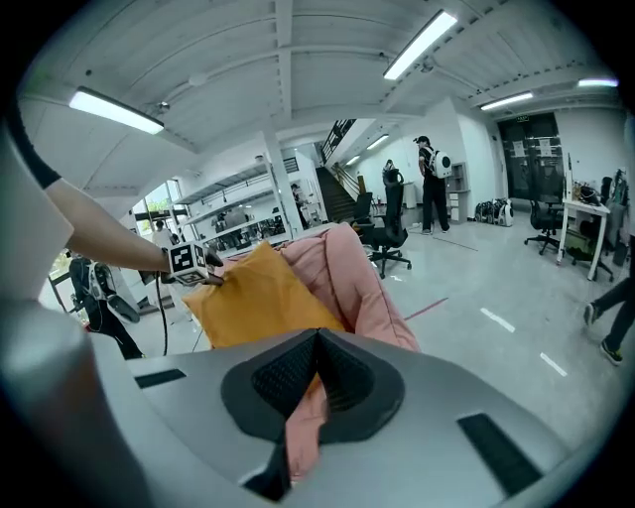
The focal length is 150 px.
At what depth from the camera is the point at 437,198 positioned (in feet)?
7.772

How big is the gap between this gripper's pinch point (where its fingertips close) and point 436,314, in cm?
137.8

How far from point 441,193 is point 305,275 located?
3.164 metres

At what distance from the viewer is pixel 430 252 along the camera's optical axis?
190.5 centimetres

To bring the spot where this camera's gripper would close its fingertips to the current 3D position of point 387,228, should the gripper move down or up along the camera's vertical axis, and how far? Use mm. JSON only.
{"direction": "up", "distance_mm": 348}

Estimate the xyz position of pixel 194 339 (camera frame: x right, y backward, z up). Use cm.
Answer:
(-152.9, -141.7, -104.1)

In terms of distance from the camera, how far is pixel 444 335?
0.807 metres

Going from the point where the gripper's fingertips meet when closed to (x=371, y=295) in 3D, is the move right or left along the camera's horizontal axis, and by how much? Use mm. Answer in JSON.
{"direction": "right", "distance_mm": 180}

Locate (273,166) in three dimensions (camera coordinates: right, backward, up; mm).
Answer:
(-783, -2352, 1574)

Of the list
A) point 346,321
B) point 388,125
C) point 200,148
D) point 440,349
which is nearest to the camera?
point 346,321

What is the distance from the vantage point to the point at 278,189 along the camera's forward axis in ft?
8.020

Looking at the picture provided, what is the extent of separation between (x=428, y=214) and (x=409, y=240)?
0.711 metres

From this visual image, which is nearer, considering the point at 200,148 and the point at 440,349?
the point at 440,349

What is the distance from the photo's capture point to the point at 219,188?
2.326 meters

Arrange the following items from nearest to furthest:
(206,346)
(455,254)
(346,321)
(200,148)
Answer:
(346,321) < (206,346) < (455,254) < (200,148)

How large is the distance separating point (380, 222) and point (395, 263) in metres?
0.622

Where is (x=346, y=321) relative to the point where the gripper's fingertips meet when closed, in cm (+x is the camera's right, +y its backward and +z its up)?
(11.9, -45.3, -20.6)

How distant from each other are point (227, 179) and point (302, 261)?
242.0 cm

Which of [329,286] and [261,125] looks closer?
[329,286]

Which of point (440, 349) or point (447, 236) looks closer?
point (440, 349)

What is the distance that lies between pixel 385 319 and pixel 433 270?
5.295ft

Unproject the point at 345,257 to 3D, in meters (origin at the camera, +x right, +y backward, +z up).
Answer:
(0.105, -0.565, -0.005)

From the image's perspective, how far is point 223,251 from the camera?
268.8 centimetres

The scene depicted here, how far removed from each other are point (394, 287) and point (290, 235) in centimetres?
176.5

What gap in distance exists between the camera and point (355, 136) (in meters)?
3.549

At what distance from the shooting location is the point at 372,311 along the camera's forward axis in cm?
44.3

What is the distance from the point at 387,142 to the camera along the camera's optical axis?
3775 mm
